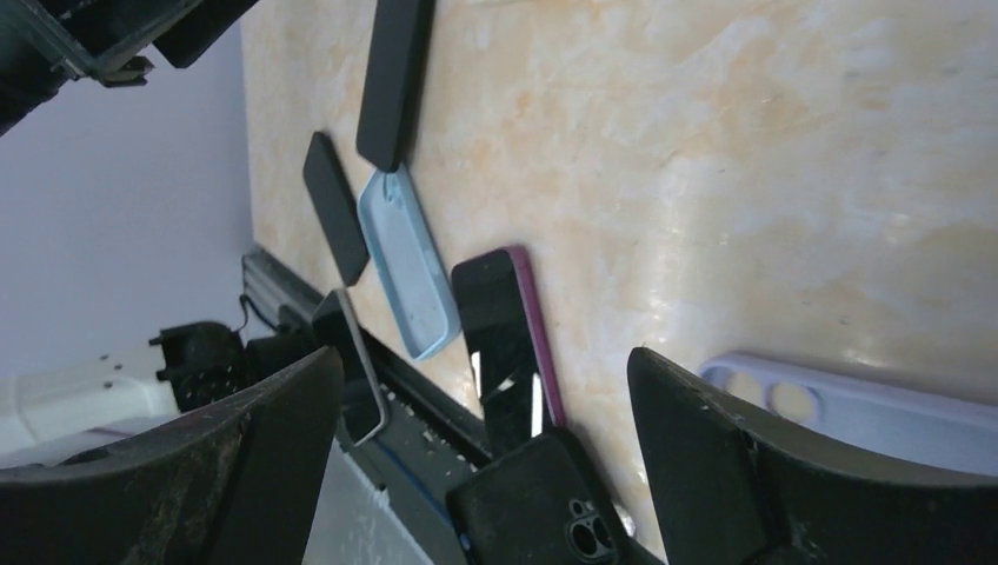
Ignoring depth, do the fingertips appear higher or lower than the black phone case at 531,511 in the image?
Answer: In the image, the fingertips appear higher than the black phone case at 531,511.
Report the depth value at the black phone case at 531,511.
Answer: About 30.4 cm from the camera.
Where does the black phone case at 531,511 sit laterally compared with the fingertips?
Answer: It's 2.3 cm right.
